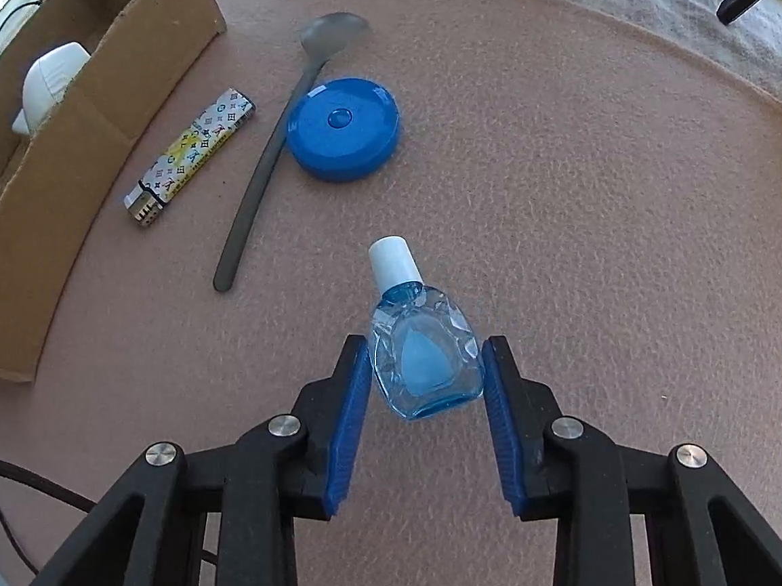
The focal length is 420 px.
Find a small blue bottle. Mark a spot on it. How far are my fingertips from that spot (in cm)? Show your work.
Where the fingertips would meet: pixel (428, 355), depth ~ 12.9 cm
Small blue bottle: pixel (424, 351), depth ~ 11.4 cm
Forward = object depth - fingertip depth = 11.4 - 12.9 = -1.5 cm
Right of the fingertips ~ -0.1 cm
Down from the fingertips ~ -0.6 cm
Straight-line distance = sqrt(forward**2 + right**2 + down**2) = sqrt((-1.5)**2 + (-0.1)**2 + (-0.6)**2) = 1.6 cm
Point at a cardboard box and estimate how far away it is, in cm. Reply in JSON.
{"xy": [142, 11], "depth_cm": 15.1}
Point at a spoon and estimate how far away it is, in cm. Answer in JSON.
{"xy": [330, 33], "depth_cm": 20.7}
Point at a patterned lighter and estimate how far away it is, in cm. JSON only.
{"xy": [225, 116], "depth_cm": 18.1}
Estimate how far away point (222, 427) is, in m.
0.139
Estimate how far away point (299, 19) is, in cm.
21.6
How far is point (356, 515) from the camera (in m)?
0.127
